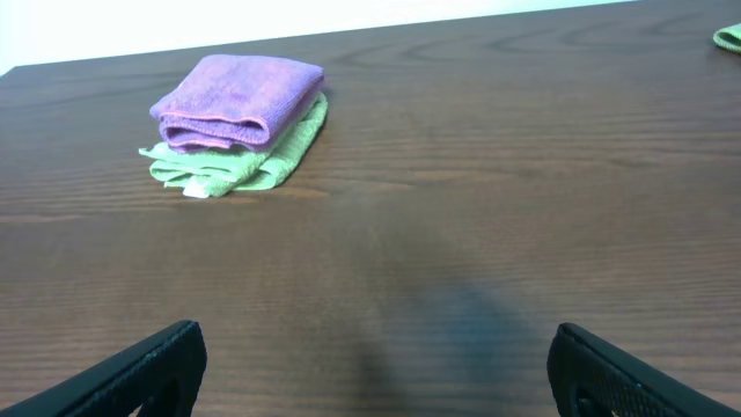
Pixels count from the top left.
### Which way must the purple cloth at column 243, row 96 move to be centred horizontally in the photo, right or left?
right

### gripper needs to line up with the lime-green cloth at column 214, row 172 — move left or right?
left

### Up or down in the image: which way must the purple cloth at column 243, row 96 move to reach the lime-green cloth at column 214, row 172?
down

